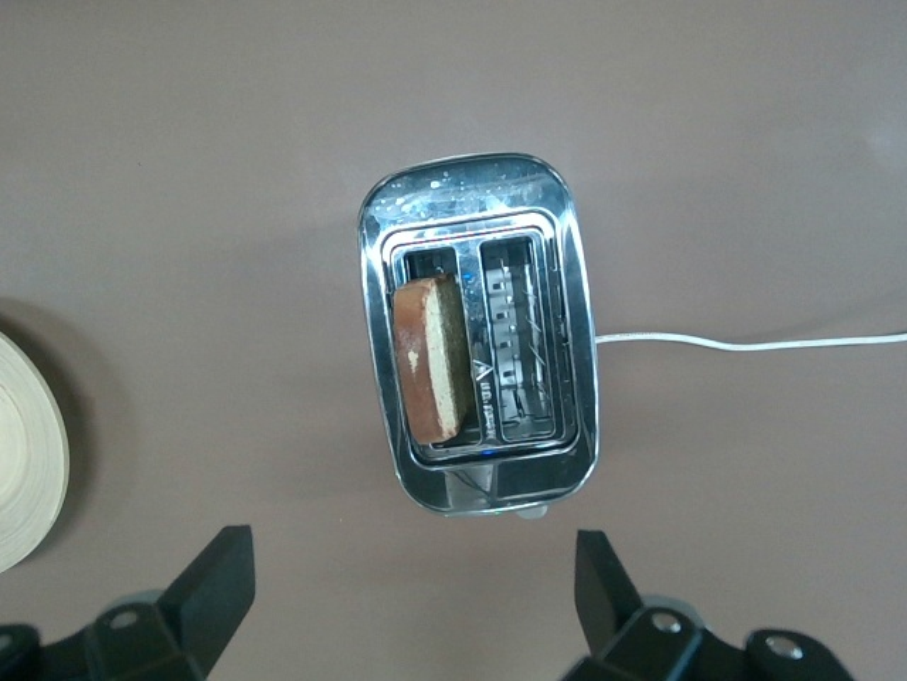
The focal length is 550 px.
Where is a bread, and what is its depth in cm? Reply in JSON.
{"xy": [430, 329], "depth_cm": 33.6}
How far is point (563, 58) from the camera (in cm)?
52.2
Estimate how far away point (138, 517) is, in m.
0.60
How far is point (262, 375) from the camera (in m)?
0.57
